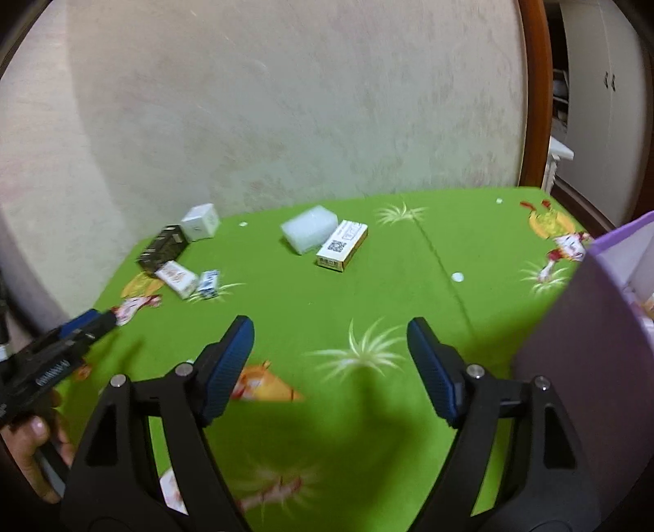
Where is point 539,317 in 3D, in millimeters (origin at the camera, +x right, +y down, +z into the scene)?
(189, 56, 165)

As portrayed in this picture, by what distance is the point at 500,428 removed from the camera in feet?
0.363

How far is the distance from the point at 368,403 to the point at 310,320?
0.090 metres

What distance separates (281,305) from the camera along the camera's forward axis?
0.234m

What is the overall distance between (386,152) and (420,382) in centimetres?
29.6

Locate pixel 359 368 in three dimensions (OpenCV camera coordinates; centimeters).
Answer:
(2.1, 8.5, 17.4)

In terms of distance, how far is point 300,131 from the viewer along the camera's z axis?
0.312m

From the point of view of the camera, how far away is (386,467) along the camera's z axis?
11.4cm

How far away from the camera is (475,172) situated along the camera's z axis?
0.343m

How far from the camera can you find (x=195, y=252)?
33.5 cm

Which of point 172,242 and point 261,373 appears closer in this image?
point 261,373

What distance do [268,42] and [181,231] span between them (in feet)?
0.974

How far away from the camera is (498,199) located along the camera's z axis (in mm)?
313

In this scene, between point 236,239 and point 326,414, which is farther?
point 236,239

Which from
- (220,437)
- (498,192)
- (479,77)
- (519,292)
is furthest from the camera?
(498,192)

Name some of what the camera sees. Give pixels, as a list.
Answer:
- purple container (592,327)

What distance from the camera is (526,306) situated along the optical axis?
0.177 m

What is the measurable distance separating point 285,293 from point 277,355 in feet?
0.227
